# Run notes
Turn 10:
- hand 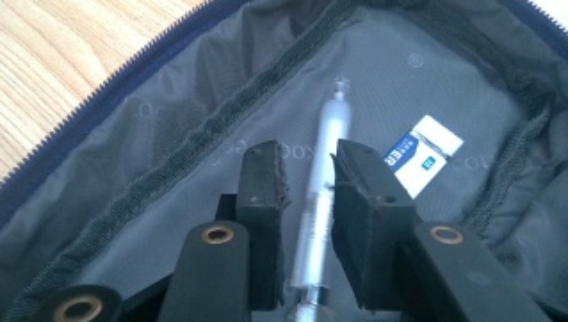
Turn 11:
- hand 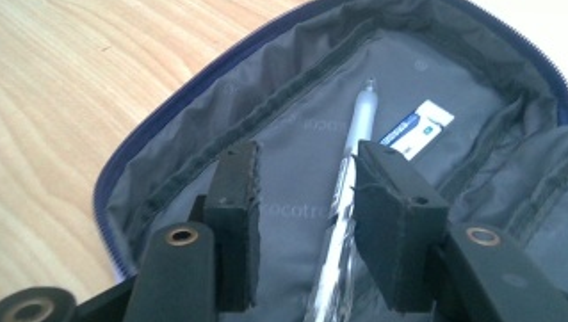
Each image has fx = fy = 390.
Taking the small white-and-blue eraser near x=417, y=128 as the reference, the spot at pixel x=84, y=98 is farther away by 0.050 m.
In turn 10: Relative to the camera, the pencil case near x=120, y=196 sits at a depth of 0.126 m.
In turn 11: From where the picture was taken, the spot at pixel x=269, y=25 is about 0.197 m away.
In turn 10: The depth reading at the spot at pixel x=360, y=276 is 0.079 m.
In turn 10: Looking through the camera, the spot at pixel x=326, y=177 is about 0.132 m away.
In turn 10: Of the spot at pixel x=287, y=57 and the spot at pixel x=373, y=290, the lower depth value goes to the spot at pixel x=373, y=290.
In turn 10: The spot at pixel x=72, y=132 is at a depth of 0.112 m.
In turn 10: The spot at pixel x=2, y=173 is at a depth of 0.154 m.
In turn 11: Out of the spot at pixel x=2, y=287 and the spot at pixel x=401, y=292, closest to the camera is the spot at pixel x=401, y=292.
